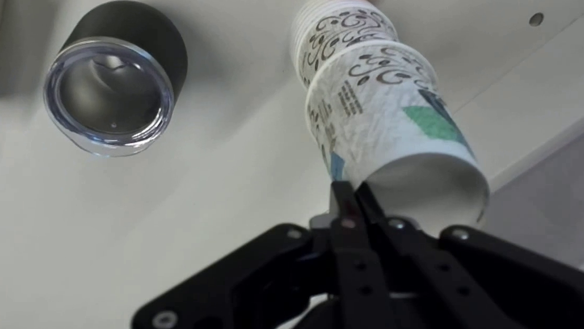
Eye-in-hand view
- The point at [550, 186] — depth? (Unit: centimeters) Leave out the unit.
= 37.4
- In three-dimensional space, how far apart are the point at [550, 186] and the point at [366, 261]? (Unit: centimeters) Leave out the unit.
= 35.3
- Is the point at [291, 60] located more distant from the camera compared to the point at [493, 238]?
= Yes.
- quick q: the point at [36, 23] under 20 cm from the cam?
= No.
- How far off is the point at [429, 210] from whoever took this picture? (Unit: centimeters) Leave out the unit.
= 18.8
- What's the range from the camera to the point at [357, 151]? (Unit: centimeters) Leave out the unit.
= 17.8
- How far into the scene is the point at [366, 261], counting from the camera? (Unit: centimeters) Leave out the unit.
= 10.1
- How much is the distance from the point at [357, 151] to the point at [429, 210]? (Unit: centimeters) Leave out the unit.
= 4.7
